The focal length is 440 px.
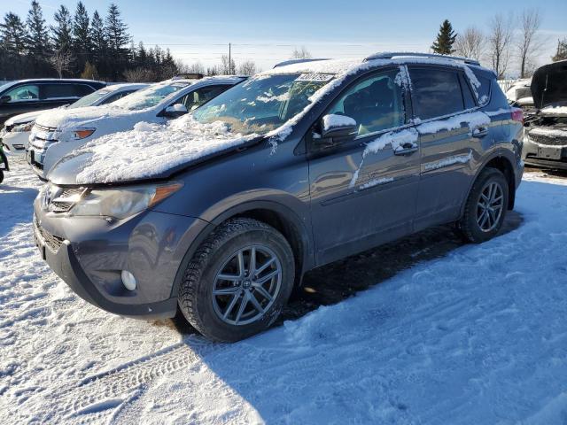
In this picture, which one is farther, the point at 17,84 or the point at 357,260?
the point at 17,84

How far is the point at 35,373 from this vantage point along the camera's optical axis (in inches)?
101

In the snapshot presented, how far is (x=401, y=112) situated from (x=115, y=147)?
2.28 m

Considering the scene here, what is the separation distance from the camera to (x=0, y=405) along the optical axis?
2303 millimetres

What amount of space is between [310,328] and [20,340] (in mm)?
1905

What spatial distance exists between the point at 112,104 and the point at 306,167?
20.7 feet

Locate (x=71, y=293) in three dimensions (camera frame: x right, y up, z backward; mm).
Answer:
(-1700, -649, -3533)

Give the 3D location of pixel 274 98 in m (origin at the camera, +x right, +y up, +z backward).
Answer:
(-0.08, 0.93, -3.60)

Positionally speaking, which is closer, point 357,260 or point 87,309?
point 87,309

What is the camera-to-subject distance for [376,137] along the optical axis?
341 cm

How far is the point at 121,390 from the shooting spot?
7.95ft

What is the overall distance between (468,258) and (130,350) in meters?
3.07

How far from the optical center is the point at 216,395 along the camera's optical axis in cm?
237

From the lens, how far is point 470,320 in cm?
306

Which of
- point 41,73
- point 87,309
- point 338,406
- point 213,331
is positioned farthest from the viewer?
point 41,73

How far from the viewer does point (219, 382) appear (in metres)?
2.48

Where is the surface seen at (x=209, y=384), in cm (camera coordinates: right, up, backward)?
(-41, -96, -246)

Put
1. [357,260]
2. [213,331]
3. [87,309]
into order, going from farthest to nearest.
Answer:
[357,260], [87,309], [213,331]

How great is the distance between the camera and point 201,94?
780 cm

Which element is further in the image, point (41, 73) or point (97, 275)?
point (41, 73)

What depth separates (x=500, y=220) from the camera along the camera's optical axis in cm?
477

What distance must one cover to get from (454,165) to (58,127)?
18.3 ft

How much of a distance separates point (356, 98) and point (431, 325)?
69.4 inches
